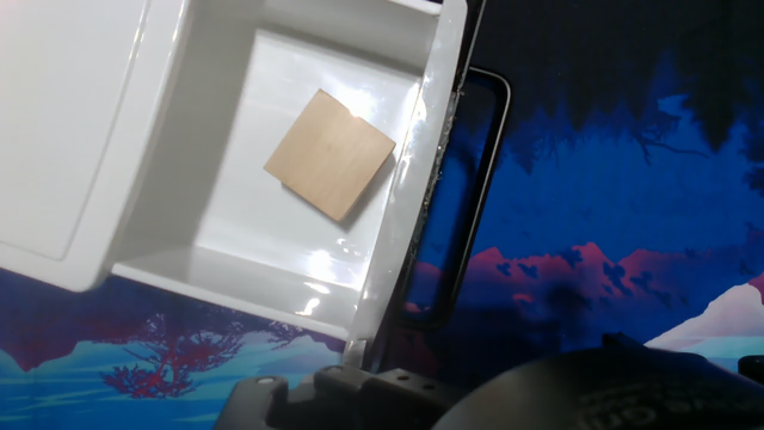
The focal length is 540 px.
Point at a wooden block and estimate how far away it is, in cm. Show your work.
Location: (332, 151)
Edge pixels: (301, 195), (357, 117)
Size in pixels = sqrt((357 - 301)**2 + (195 - 117)**2) = 96 px
Real size ~ 4.8 cm
Distance = focal length * real size / size in pixels = 540 * 4.8 / 96 = 27.0 cm
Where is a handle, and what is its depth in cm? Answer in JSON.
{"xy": [490, 79], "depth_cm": 26.2}
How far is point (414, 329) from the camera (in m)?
0.428
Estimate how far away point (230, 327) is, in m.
0.428
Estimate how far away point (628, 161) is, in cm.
42.5
